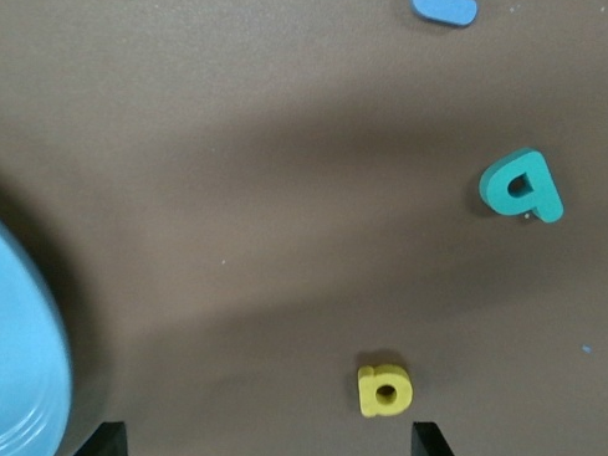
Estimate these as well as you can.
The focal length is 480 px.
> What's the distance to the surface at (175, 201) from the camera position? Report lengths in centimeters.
19.9 centimeters
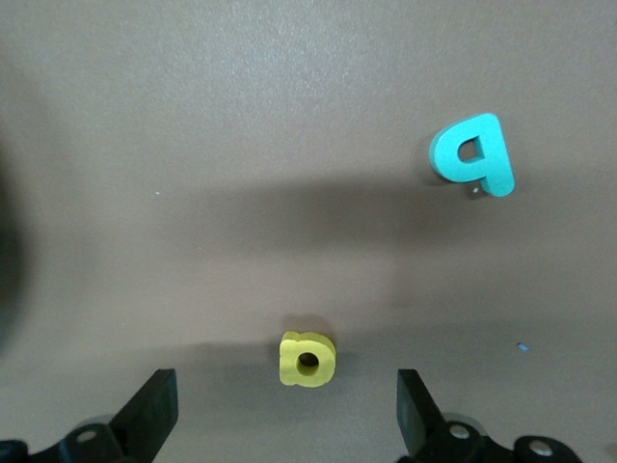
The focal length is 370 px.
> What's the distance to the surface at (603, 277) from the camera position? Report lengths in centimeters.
15.2 centimeters
